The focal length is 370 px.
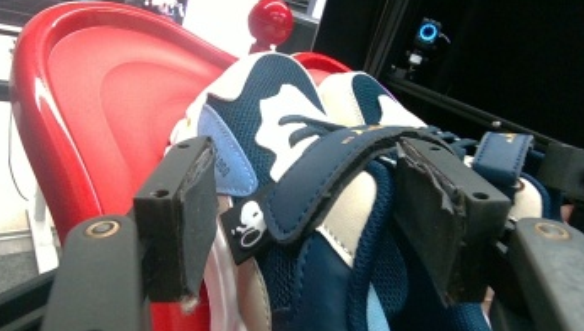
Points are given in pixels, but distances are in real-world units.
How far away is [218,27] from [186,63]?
61.84 inches

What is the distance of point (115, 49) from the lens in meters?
0.200

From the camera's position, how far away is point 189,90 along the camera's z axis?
0.750 feet

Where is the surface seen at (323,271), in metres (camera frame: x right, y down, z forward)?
(0.009, 0.031, 0.107)

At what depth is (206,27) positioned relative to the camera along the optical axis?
1.651m

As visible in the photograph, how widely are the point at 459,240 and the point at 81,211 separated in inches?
5.24

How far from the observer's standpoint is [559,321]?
51 mm

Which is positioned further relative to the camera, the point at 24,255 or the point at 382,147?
the point at 24,255

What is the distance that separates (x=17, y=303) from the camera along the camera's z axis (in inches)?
2.56

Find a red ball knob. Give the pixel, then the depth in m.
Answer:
(269, 19), 0.253 m

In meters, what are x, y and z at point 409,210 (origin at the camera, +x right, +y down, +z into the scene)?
(0.030, 0.012, 0.095)

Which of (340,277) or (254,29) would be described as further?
(254,29)

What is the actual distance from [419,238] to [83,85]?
0.543 feet

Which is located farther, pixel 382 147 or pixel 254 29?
pixel 254 29

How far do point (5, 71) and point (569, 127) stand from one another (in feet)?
5.928

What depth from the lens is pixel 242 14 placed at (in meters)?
1.703

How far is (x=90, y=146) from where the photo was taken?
16.0 cm

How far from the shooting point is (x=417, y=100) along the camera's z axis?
1360 millimetres
